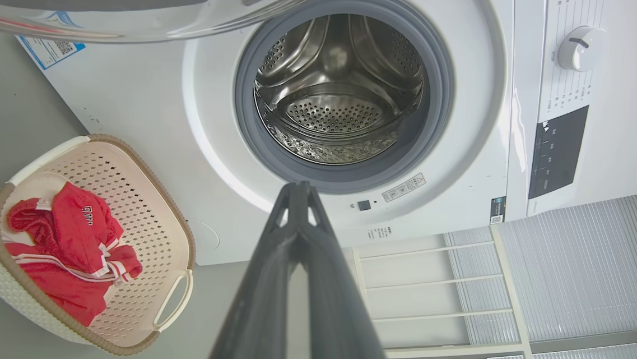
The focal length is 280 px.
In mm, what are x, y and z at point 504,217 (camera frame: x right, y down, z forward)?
(350, 72, 533)

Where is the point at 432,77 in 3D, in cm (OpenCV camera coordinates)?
(16.8, -15.1, 41.3)

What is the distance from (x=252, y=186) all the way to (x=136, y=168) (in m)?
0.21

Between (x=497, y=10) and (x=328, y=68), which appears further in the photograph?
(x=328, y=68)

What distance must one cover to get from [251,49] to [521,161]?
0.47m

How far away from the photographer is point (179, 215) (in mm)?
516

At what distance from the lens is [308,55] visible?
2.494 ft

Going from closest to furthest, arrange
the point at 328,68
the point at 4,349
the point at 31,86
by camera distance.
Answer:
1. the point at 4,349
2. the point at 31,86
3. the point at 328,68

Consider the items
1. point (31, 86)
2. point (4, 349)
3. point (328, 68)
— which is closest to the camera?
point (4, 349)

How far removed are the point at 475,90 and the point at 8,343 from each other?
769mm

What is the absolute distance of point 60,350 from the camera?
402 millimetres

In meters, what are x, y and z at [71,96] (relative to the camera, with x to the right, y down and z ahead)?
(-0.438, -0.148, 0.449)

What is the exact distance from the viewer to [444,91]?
0.42 m

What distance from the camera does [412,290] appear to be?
1.77 metres

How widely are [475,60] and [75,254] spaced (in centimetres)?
63.7

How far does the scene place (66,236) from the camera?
37.5 centimetres

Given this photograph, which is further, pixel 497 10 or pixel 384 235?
pixel 384 235

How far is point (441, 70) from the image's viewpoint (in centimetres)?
40.3

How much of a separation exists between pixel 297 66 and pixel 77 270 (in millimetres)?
678

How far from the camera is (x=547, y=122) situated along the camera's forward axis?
1.410ft

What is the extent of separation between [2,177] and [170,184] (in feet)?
0.82

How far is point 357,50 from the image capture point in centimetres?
73.7

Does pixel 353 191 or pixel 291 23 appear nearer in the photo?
pixel 291 23
